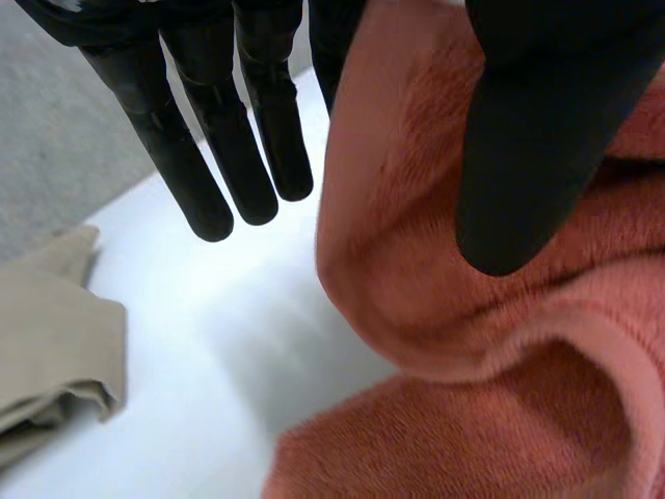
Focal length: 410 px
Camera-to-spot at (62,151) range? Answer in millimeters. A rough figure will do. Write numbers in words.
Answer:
five hundred sixty-three millimetres
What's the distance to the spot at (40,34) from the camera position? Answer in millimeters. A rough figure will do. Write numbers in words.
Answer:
five hundred thirteen millimetres
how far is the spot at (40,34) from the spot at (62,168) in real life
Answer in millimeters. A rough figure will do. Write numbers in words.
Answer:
one hundred sixty-eight millimetres
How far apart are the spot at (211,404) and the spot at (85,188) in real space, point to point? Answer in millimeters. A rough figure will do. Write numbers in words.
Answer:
five hundred eleven millimetres
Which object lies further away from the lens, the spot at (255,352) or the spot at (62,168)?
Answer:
the spot at (62,168)
